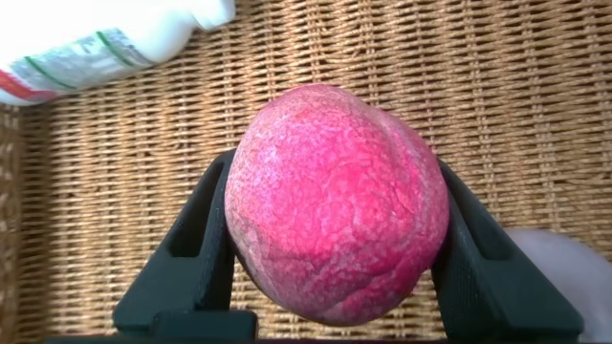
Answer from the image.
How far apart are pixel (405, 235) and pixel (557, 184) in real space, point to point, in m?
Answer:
0.133
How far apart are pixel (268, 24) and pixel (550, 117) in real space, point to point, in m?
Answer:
0.170
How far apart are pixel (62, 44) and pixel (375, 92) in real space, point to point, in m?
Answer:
0.171
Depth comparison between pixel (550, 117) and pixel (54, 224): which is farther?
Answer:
pixel (54, 224)
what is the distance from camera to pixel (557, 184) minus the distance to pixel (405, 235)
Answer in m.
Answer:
0.080
